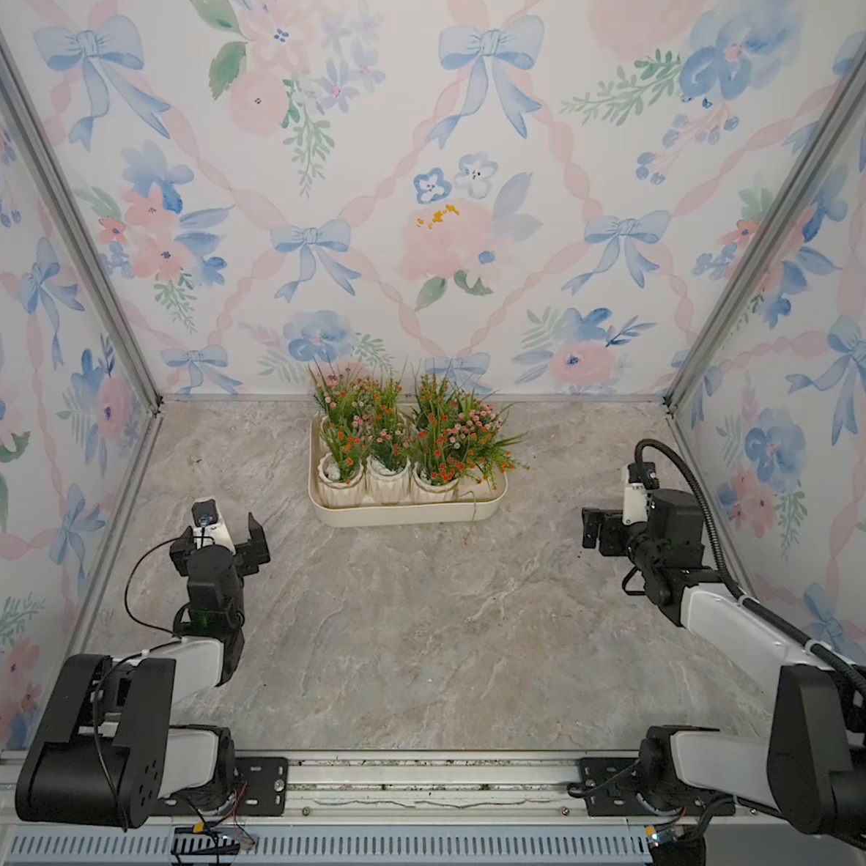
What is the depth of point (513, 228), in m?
0.967
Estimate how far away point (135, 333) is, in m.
1.133
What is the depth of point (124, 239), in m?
0.978
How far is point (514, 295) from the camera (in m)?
1.076
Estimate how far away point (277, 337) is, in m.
1.152
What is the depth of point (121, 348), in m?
1.119
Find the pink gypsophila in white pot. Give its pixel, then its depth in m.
(340, 396), 1.001 m
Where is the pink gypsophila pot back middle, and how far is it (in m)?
(390, 464), 1.031 m
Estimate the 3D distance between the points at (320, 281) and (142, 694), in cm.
79.6
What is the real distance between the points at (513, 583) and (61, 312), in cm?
90.7
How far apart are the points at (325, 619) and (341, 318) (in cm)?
58.8
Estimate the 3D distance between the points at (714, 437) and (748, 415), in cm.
10.5
